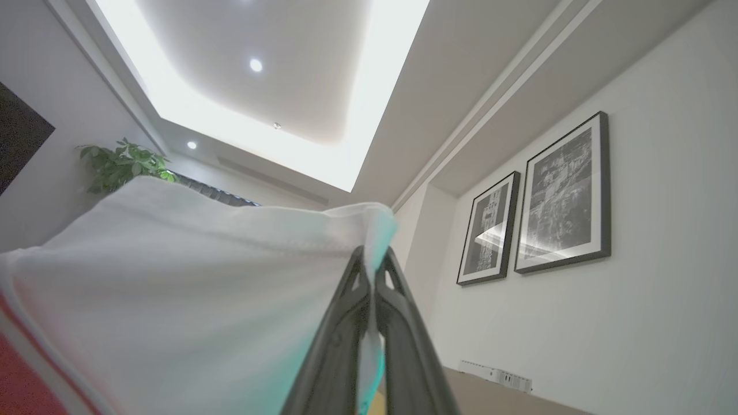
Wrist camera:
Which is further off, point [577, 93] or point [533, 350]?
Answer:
point [577, 93]
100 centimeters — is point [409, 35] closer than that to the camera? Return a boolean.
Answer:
false
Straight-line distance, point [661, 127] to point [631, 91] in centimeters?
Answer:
30.7 centimeters
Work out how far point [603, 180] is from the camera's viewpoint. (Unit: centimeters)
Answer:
108.7 centimeters
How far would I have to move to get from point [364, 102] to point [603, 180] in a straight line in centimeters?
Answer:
172.7 centimeters
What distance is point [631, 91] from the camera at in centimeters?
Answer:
116.5 centimeters
